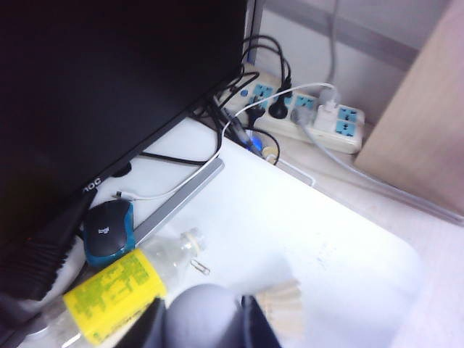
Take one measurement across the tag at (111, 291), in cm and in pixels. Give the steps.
Actual size: about 5.6 cm
Edge pixels: (99, 272), (130, 319)
Size in pixels = sqrt((130 - 99)^2 + (319 - 272)^2) = 56 px
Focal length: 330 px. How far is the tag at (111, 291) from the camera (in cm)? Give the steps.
Depth = focal length * actual size / size in pixels = 330 * 5.6 / 56 = 33.0 cm
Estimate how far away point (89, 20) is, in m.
0.243
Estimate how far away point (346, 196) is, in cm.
55.5
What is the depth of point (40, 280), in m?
0.350
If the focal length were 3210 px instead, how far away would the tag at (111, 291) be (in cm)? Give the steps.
Depth = focal length * actual size / size in pixels = 3210 * 5.6 / 56 = 321.0 cm
